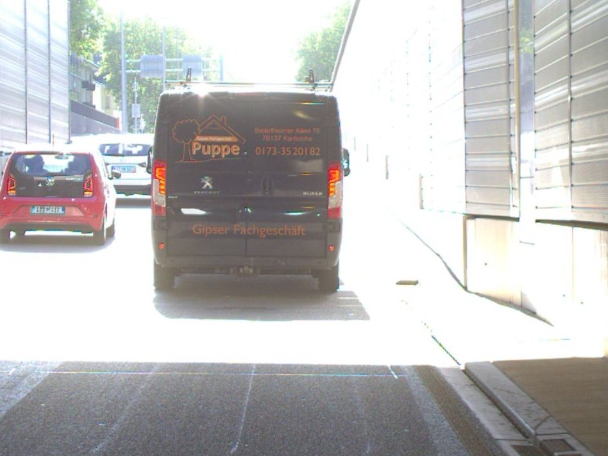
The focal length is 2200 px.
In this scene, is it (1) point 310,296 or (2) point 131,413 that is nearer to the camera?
(2) point 131,413

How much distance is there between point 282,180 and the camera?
22.5m

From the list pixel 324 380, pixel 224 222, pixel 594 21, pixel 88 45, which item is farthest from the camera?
pixel 88 45

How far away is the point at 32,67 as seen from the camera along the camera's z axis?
166ft

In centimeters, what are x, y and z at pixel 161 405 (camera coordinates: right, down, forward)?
(-87, 107, 1335)

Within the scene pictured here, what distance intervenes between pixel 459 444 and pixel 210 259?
11.0m

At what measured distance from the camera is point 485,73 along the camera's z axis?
76.0ft

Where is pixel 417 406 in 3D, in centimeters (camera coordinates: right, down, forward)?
(70, 109, 1360)

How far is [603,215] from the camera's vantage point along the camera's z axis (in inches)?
649

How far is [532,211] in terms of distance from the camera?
21127 mm

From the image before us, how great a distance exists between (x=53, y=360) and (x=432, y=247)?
49.5 ft

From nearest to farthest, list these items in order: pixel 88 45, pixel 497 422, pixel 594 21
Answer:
1. pixel 497 422
2. pixel 594 21
3. pixel 88 45

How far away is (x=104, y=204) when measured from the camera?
31777mm

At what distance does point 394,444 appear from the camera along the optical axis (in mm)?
11830

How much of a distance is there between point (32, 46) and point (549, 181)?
1272 inches

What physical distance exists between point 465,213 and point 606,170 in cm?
1013

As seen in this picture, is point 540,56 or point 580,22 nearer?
point 580,22

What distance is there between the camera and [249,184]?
22527 millimetres

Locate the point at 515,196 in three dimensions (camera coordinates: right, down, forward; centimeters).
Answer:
(210, -31, 2190)

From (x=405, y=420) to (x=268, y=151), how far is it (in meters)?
9.87

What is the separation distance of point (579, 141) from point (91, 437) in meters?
7.06

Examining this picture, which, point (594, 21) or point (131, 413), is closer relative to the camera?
point (131, 413)

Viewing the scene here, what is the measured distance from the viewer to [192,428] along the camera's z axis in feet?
40.5
